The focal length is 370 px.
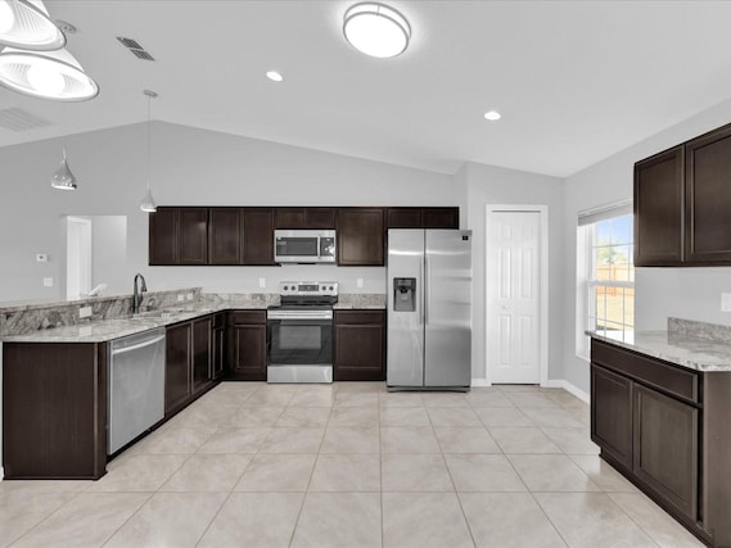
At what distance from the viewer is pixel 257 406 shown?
388 cm

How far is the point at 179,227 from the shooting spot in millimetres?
5162

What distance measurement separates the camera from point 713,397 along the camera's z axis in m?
1.76

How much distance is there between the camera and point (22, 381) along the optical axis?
99.9 inches

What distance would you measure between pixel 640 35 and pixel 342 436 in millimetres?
3310

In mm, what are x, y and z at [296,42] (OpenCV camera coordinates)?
(-495, -1669, 2722)

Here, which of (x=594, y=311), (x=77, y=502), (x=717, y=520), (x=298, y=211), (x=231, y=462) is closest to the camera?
(x=717, y=520)

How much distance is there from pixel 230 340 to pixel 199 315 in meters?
0.83

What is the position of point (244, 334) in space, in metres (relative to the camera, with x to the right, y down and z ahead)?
(-1.51, 0.76, 4.78)

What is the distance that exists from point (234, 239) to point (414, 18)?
12.2 ft

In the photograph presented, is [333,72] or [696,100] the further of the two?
[333,72]

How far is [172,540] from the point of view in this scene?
1.93m

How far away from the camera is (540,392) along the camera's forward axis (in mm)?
4225

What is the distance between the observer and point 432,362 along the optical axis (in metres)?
4.27

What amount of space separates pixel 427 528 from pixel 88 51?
15.4 ft

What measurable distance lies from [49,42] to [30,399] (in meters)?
2.21

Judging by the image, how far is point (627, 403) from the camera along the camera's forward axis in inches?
91.5

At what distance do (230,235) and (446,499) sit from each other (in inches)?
163

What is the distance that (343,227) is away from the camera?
5.02 meters

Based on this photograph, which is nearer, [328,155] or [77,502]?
[77,502]

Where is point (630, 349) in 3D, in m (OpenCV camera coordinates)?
(1.66, 0.48, 2.28)

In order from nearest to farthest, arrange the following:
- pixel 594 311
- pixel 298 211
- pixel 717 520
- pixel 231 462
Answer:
pixel 717 520, pixel 231 462, pixel 594 311, pixel 298 211

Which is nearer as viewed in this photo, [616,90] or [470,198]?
[616,90]
